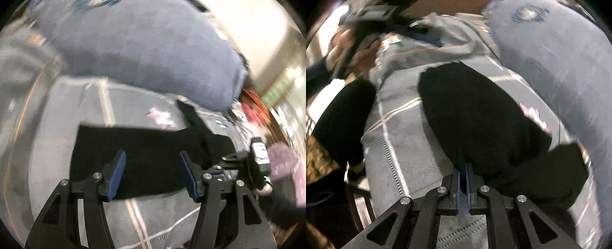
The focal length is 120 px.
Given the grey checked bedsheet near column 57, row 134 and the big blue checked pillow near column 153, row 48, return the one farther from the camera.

big blue checked pillow

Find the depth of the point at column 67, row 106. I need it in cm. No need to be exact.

22

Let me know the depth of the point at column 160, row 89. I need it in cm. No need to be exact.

48

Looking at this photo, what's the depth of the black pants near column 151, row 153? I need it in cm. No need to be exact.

23

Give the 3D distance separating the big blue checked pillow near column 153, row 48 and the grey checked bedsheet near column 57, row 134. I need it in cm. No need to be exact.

38

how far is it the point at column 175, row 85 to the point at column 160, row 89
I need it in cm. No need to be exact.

7

